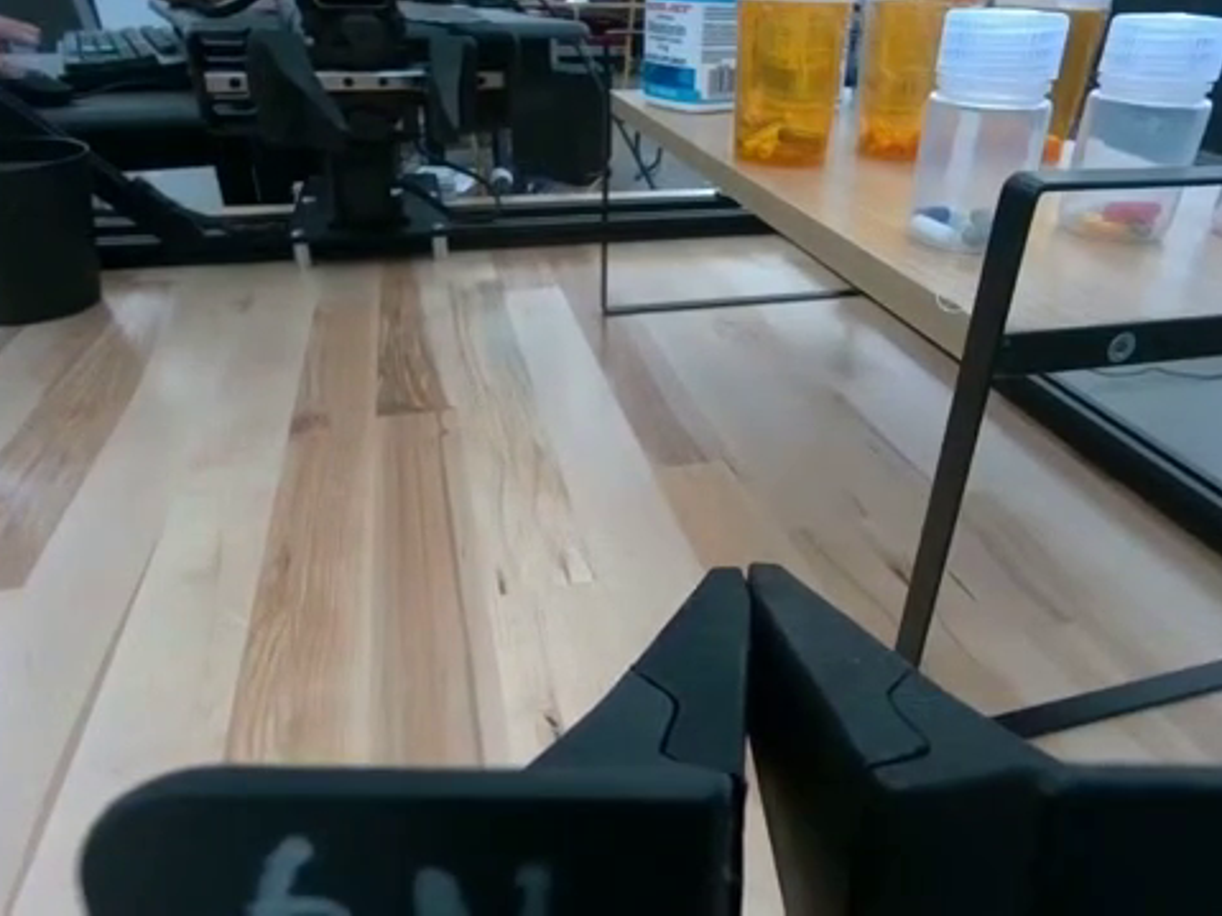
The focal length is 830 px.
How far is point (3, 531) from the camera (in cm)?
35.4
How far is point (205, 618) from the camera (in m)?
0.311
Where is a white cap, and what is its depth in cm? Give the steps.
Location: (998, 44)
Edge pixels: (940, 52), (1060, 56)
Size in the image = √((1060 − 940)² + (56 − 52)²) = 120 px
True size ≈ 3.1 cm
Depth = focal length × true size ÷ size in the image = 830 × 3.1 ÷ 120 = 21.4 cm
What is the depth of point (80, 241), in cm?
54.7
